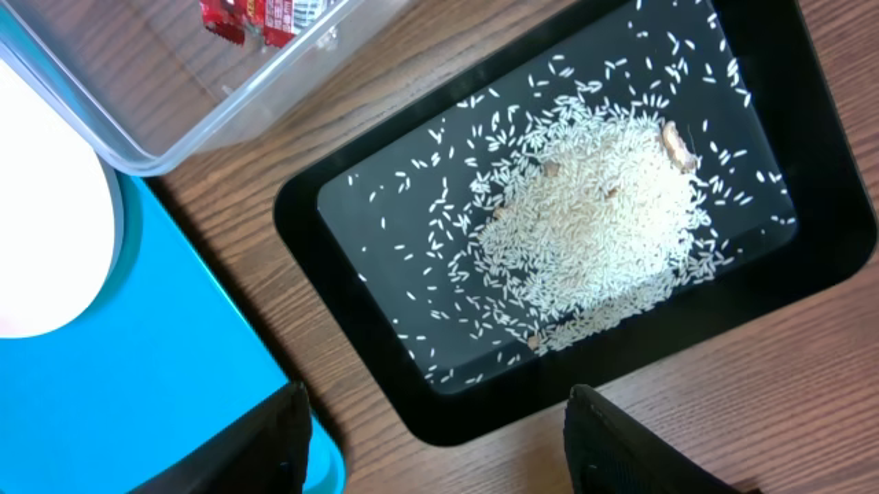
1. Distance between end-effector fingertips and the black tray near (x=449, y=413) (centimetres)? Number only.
21.7
